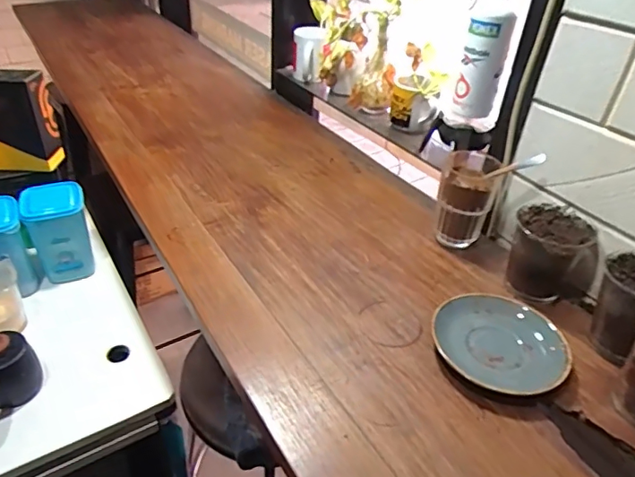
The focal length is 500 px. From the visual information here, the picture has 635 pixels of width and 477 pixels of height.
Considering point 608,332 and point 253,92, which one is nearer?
point 608,332

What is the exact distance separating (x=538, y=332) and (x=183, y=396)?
1.999 feet

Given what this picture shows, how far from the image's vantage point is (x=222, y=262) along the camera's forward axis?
66.4 cm

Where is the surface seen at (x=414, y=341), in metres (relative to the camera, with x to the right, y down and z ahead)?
(0.110, 0.117, 0.579)

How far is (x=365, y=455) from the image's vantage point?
465mm

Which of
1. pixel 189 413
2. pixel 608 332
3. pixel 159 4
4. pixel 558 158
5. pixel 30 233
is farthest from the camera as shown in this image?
pixel 159 4

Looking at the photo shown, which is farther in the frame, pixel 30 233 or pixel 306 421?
pixel 30 233

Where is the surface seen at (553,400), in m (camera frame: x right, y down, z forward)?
(0.239, 0.164, 0.525)

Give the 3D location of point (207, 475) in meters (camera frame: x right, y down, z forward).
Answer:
(-0.289, 0.621, 1.302)

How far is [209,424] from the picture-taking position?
86.2 cm

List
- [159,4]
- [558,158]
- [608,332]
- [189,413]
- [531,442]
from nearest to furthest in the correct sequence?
[531,442], [608,332], [558,158], [189,413], [159,4]

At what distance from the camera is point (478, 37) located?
2.335 feet

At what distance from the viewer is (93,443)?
63.8cm

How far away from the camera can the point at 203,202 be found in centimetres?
78.5

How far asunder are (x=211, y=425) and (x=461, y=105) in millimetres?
662

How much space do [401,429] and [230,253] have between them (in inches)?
12.84

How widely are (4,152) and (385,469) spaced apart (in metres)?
0.74

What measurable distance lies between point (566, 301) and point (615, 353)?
0.307ft

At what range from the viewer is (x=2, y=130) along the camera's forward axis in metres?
0.77

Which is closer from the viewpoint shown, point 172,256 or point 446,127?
point 172,256

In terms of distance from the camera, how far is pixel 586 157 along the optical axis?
605 mm

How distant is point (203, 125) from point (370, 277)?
55.6cm

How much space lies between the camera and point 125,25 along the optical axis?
1420 millimetres
